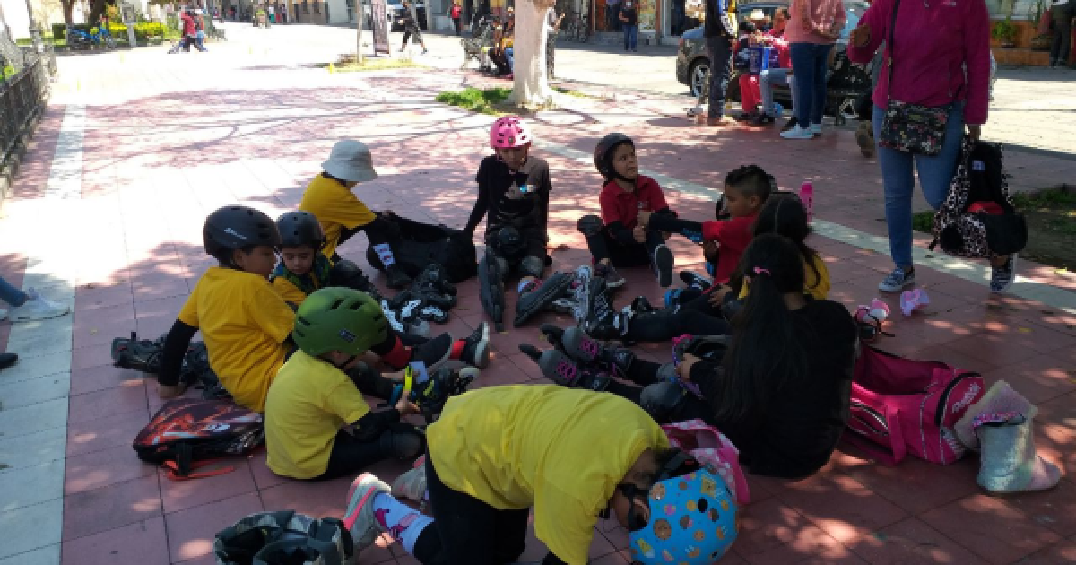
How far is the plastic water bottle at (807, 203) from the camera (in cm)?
603.5
